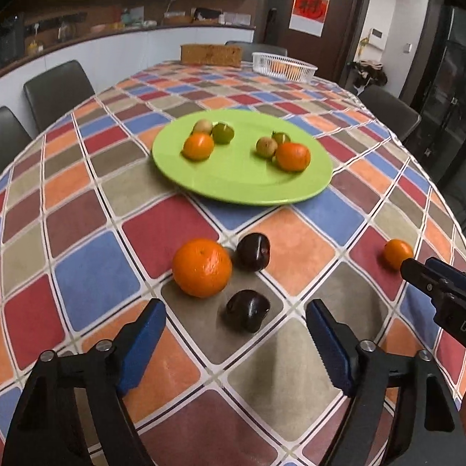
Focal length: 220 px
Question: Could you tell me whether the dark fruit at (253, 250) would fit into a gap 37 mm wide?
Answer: yes

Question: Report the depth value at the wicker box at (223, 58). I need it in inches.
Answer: 25.9

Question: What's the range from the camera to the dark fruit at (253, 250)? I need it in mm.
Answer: 157

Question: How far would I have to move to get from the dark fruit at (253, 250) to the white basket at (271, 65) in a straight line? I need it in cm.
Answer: 76.7

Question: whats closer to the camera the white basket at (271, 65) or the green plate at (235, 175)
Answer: green plate

